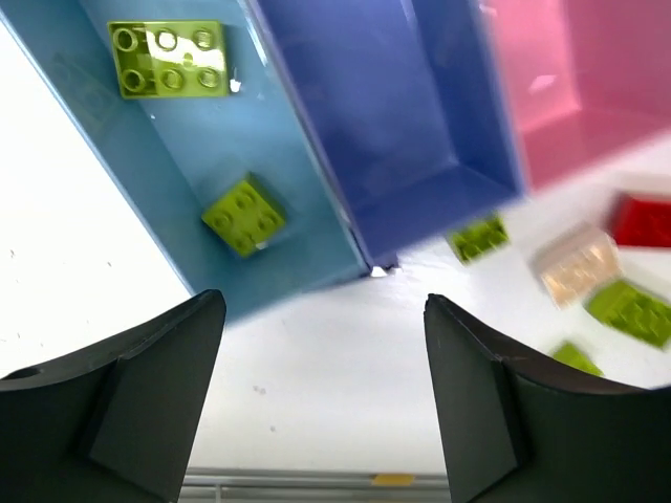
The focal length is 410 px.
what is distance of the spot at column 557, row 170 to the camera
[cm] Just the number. 18.0
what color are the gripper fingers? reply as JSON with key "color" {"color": "black"}
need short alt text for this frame Gripper above colored bins and toy bricks
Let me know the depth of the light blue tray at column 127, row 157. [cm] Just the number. 16.6
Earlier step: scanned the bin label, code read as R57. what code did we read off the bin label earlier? The bin label code was R57.
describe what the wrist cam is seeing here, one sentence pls A gripper's two dark fingers are over a white table with light blue, dark blue and pink bins, with some toy bricks in the light blue bin and others loose on the table.
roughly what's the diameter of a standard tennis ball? A standard tennis ball is about 6.7 cm in diameter.
